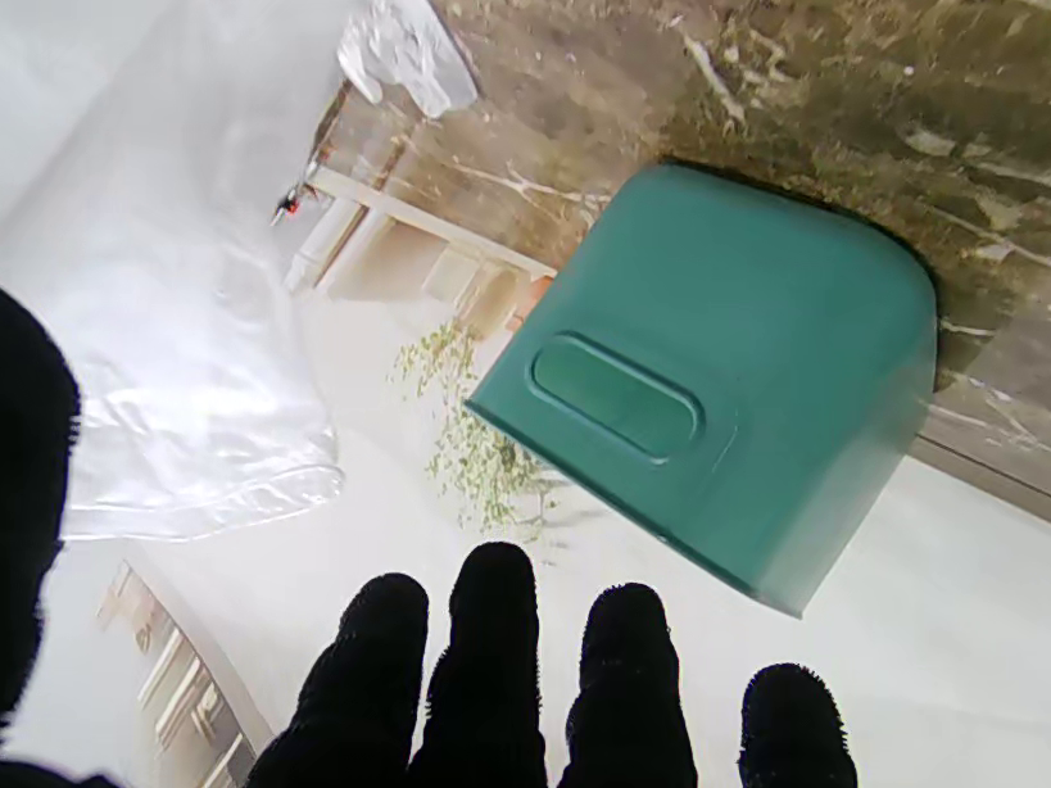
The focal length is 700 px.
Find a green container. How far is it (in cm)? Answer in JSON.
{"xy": [709, 380], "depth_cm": 27.0}
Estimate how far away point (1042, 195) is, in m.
0.201
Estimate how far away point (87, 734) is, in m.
1.090
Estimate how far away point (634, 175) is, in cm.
33.1
